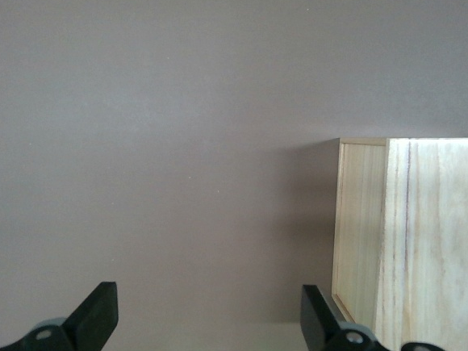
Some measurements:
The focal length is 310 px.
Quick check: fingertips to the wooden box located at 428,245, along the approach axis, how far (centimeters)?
Approximately 28.3 centimeters.

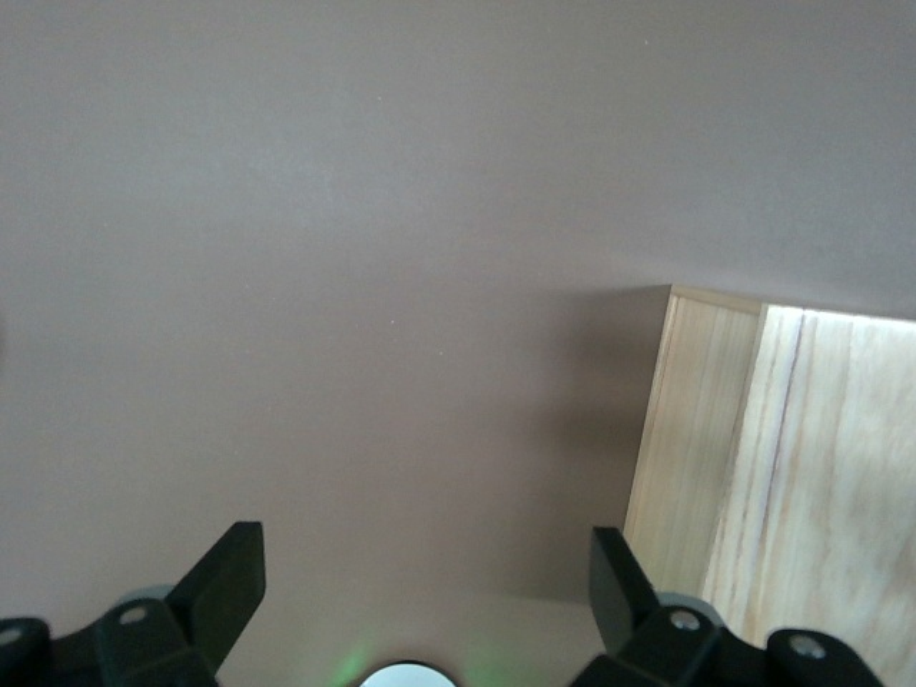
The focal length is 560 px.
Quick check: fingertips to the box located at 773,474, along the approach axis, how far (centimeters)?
Approximately 27.4 centimeters.

